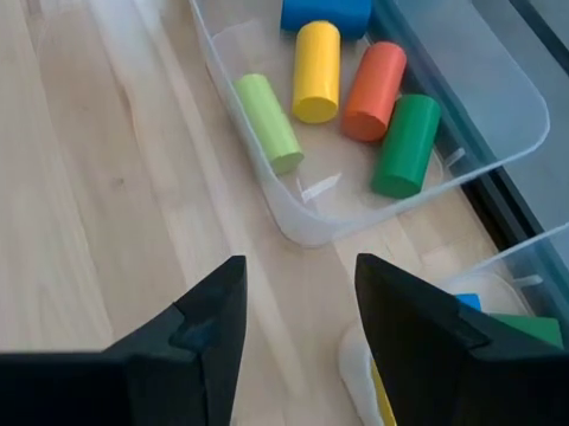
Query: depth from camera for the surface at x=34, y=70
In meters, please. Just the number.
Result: 0.264
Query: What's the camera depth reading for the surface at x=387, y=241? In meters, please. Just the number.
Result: 0.252
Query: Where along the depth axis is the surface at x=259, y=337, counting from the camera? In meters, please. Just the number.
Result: 0.224
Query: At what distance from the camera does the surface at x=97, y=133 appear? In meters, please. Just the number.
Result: 0.254
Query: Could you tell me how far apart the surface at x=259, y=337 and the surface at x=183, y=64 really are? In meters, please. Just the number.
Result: 0.200
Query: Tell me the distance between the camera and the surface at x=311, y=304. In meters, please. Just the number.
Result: 0.234
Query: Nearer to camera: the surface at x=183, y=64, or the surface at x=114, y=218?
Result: surface at x=114, y=218
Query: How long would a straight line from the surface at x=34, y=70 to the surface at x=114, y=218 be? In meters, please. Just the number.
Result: 0.131
